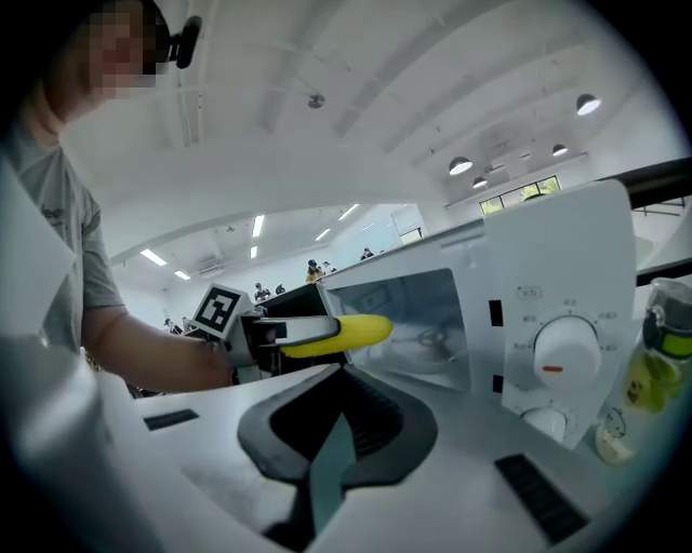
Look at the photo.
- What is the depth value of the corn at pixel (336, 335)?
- Approx. 0.19 meters.
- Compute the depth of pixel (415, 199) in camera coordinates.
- Approx. 3.84 meters.
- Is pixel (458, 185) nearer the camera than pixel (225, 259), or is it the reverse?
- Pixel (458, 185).
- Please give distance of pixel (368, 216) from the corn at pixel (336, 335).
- Approx. 5.68 meters.
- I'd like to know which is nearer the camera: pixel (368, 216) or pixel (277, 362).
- Pixel (277, 362).
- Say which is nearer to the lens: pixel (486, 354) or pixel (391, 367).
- Pixel (486, 354).
